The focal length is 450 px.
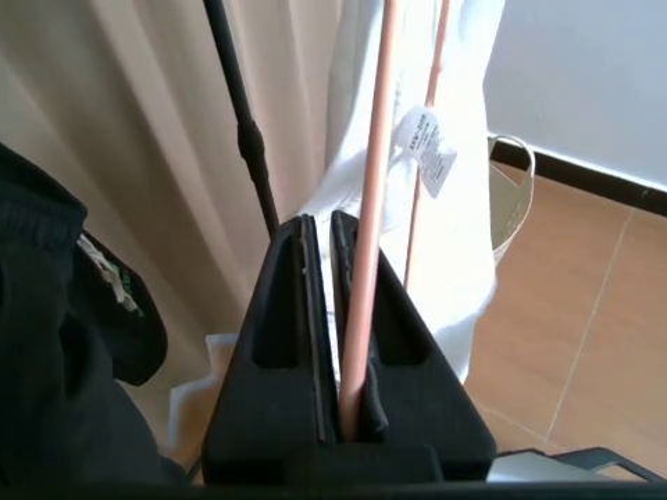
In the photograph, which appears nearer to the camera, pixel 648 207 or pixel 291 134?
pixel 291 134

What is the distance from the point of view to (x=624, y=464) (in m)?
0.882

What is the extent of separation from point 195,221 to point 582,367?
1.045 metres

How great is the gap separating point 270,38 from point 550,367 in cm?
105.9

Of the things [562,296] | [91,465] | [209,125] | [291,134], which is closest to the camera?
[91,465]

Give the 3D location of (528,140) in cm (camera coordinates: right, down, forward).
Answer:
(63.9, -36.1, 156.4)

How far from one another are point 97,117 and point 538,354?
1.184 m

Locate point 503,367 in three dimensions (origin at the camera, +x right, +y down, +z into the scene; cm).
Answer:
(44.4, 30.9, 124.3)

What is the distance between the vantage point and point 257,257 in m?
1.246

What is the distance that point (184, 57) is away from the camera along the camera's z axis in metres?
0.747

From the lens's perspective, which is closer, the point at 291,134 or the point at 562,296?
the point at 291,134

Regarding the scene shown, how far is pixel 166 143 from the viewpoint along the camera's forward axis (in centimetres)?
71.8

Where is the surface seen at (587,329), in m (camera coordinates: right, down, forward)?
(0.679, 0.216, 1.292)

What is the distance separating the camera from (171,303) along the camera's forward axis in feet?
3.412

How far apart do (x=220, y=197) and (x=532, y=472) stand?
2.726 feet

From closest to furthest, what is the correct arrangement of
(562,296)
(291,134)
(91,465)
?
(91,465) → (291,134) → (562,296)

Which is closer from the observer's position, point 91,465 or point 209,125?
point 91,465

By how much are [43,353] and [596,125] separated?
5.114 feet

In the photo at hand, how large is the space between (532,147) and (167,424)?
1417mm

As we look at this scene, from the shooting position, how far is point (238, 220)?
1.113 meters

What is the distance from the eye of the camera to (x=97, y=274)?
456 mm

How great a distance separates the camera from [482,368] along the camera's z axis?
1.242 metres

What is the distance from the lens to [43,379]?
22.5 centimetres
